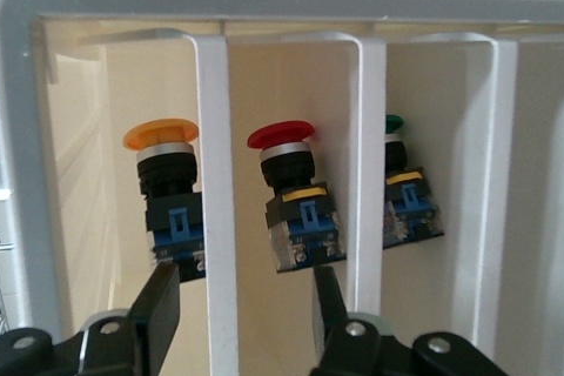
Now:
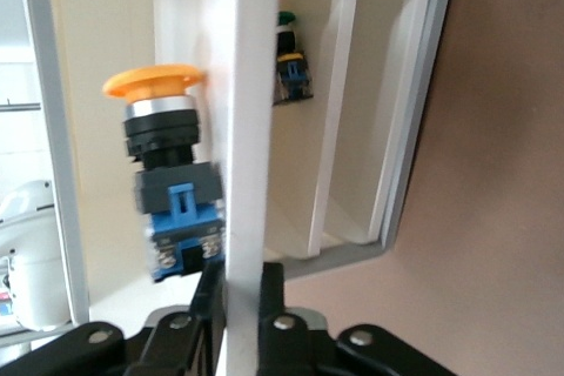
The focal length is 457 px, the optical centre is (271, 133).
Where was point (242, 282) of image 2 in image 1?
moved
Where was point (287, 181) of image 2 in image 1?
hidden
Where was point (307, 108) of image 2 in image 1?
[435, 251]
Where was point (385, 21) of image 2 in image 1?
[543, 116]
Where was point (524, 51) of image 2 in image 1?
out of view
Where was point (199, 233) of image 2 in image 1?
moved
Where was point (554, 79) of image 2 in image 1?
out of view
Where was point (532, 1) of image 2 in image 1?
out of view
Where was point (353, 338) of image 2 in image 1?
on the gripper
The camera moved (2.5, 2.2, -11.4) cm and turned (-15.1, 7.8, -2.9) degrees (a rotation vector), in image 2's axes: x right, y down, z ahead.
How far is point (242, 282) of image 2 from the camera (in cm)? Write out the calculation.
In image 1: it moved, so can't triangulate
Estimated depth ≈ 14.7 cm
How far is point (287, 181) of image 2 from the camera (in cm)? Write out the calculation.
In image 1: hidden, so can't triangulate
Estimated depth ≈ 44.1 cm
